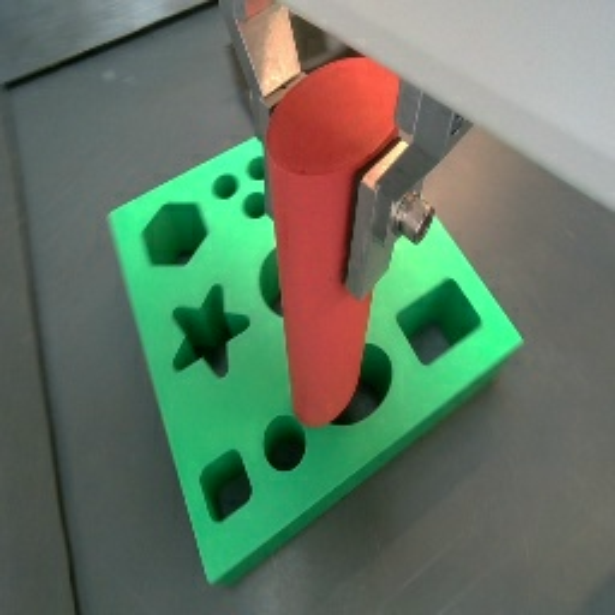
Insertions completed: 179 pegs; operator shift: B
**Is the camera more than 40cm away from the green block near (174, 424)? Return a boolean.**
false

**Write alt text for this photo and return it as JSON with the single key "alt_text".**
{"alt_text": "A robot gripper holds a red cylinder over a green board with holes of various shapes on a grey surface."}

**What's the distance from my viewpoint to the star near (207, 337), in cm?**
roughly 29.6cm

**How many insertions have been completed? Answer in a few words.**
179 pegs

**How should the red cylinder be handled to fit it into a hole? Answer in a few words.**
Keep it upright and lower gently.

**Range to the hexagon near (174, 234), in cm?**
roughly 33.1cm

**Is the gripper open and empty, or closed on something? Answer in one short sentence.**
The gripper is closed on a red cylinder.

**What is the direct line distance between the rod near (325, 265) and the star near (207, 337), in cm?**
roughly 18.1cm

